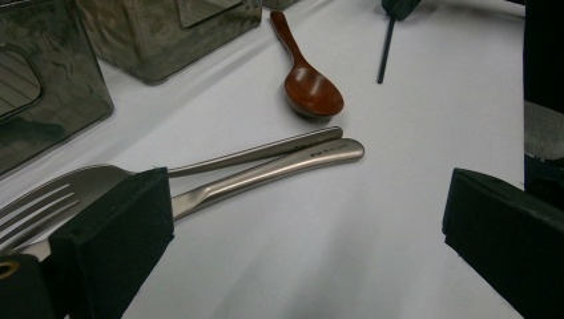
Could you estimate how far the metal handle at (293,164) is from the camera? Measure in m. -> 0.176 m
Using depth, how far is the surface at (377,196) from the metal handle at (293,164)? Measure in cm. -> 5.4 cm
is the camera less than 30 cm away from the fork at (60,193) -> yes
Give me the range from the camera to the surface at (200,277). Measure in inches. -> 5.2 in
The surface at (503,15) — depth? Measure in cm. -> 40.9 cm
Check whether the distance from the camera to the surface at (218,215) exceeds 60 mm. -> yes
